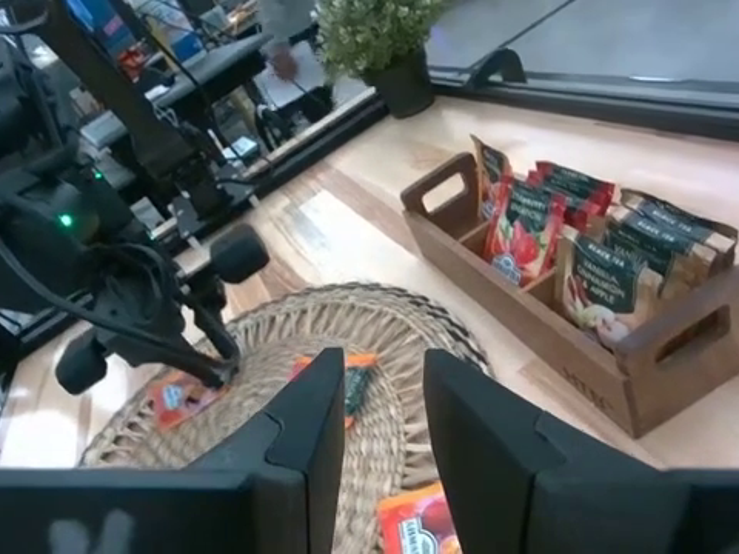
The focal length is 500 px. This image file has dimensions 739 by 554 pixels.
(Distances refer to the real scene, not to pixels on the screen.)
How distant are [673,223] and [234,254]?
10.83 inches

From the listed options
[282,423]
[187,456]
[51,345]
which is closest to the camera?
[282,423]

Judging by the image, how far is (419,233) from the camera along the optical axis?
41.9 centimetres

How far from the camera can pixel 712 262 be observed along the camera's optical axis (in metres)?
0.222

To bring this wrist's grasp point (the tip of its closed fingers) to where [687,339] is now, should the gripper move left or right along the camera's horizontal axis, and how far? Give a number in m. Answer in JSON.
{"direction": "right", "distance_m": 0.142}

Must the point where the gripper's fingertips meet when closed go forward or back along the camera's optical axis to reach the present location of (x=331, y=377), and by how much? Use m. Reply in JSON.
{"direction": "back", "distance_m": 0.020}

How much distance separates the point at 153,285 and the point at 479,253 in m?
0.228

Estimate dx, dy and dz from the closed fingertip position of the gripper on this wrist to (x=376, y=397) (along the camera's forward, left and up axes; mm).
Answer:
(228, -1, -62)

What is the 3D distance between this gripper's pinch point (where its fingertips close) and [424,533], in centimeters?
17.6

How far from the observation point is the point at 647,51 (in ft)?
7.857

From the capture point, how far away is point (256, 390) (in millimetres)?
403

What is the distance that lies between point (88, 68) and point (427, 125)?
41.0 cm

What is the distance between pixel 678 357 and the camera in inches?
9.27

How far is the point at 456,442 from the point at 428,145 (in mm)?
570

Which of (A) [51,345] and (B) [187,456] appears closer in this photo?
(B) [187,456]

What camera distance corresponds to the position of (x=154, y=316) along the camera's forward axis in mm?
316

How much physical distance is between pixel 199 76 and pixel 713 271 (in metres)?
1.048

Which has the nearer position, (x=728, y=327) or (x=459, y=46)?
(x=728, y=327)

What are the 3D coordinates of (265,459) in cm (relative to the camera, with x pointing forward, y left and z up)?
(6.0, 1.3, -2.2)

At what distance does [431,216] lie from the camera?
0.430 meters

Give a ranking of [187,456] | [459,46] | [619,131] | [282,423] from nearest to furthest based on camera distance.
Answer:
[282,423] < [187,456] < [619,131] < [459,46]

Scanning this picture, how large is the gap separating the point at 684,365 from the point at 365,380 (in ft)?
0.620

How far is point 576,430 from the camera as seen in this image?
71mm

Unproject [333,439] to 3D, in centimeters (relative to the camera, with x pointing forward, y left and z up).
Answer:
(8.0, 0.6, -2.6)

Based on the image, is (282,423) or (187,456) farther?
(187,456)

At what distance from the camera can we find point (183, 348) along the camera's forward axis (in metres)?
0.384

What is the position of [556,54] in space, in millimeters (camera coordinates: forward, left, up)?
(2851, -1033, 1237)
